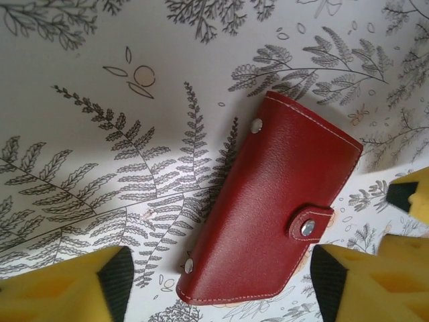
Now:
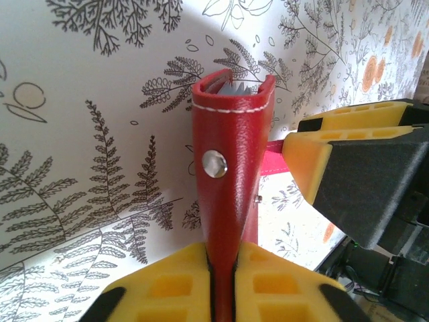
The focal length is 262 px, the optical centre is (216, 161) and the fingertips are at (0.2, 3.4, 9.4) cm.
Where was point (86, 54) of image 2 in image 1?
[189, 42]
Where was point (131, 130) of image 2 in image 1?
[218, 111]
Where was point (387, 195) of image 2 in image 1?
out of view
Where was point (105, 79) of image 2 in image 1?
[202, 64]
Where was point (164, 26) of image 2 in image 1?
[258, 15]
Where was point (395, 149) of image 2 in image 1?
out of view
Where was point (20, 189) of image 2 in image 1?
[130, 150]
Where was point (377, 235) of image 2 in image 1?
out of view
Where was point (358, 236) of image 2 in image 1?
out of view
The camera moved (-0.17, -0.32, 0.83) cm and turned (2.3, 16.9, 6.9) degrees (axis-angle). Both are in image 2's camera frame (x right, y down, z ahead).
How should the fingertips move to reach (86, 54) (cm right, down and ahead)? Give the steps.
Same point in image 1: (189, 42)
Lens distortion: small
Corrected for the turn = (189, 42) rotated by (-2.3, -16.9, -6.9) degrees = (92, 54)
Shift in x = 92 − 86 = 6 px, too small to triangulate
Depth by eye ≈ 8.0 cm
Right of the camera = (x − centre x) × depth ÷ focal length = (86 − 216) × 8.0 ÷ 262 = -4.0 cm
Down from the camera = (y − centre y) × depth ÷ focal length = (54 − 161) × 8.0 ÷ 262 = -3.3 cm
Offset = (right, down, depth) − fingertips = (-4.0, -3.3, 8.0) − (0.2, 3.4, 9.4) = (-4.2, -6.7, -1.4) cm
Between the fingers? no
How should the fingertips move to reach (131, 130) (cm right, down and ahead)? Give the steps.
Same point in image 1: (218, 111)
Lens distortion: small
Corrected for the turn = (218, 111) rotated by (-2.3, -16.9, -6.9) degrees = (133, 125)
Shift in y = 125 − 130 = -5 px, too small to triangulate
Depth by eye ≈ 9.8 cm
Right of the camera = (x − centre x) × depth ÷ focal length = (131 − 216) × 9.8 ÷ 262 = -3.2 cm
Down from the camera = (y − centre y) × depth ÷ focal length = (130 − 161) × 9.8 ÷ 262 = -1.2 cm
Offset = (right, down, depth) − fingertips = (-3.2, -1.2, 9.8) − (0.2, 3.4, 9.4) = (-3.4, -4.6, 0.4) cm
Between the fingers? no
